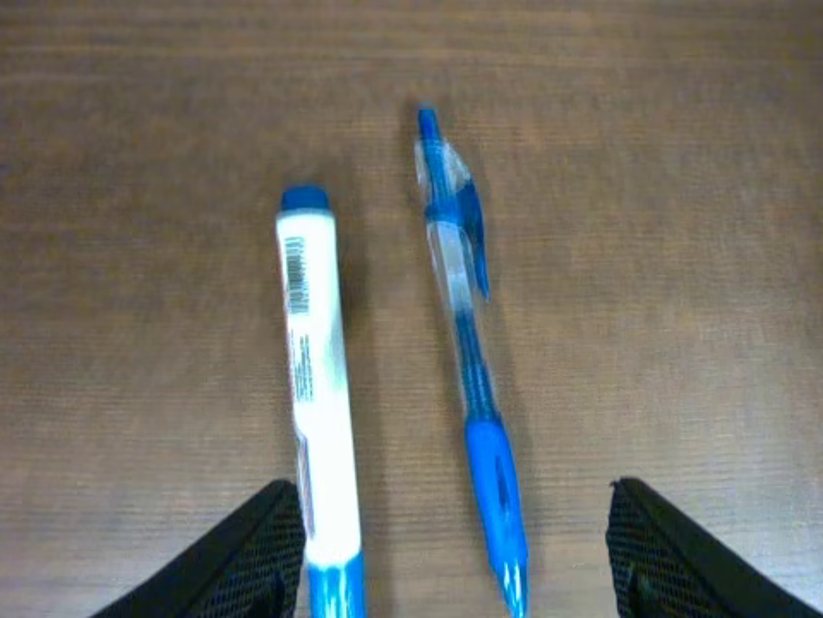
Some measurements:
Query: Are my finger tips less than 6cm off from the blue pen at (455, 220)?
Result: no
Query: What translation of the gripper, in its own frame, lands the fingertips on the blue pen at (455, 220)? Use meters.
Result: left: 0.001m, up: 0.026m and forward: 0.080m
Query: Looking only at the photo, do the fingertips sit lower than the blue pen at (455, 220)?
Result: yes
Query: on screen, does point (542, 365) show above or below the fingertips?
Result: above
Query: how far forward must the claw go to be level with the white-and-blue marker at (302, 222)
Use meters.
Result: 0.073m
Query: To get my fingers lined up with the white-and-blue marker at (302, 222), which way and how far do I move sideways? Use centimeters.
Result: left: 4.2cm
